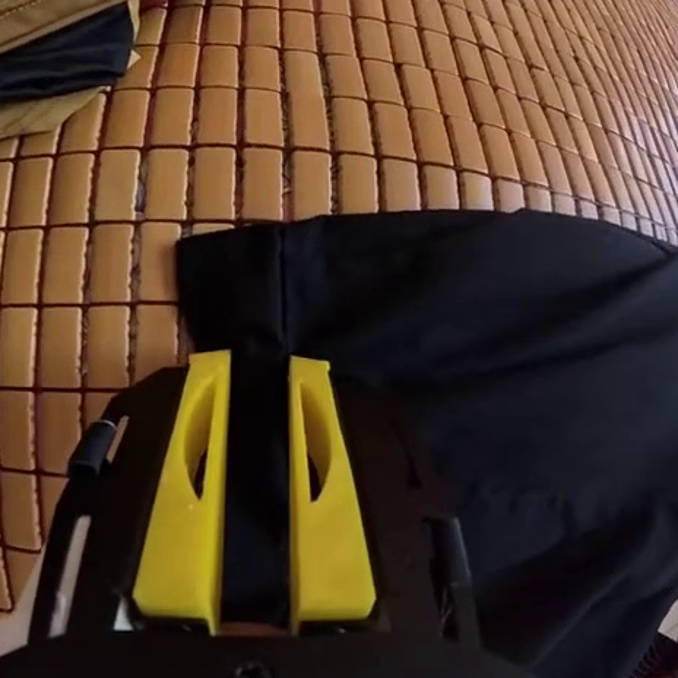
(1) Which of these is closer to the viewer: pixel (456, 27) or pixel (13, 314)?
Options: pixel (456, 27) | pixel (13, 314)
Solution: pixel (13, 314)
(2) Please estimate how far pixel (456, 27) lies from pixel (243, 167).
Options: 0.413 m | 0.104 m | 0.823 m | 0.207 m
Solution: 0.207 m
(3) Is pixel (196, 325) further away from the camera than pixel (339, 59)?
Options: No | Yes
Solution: No
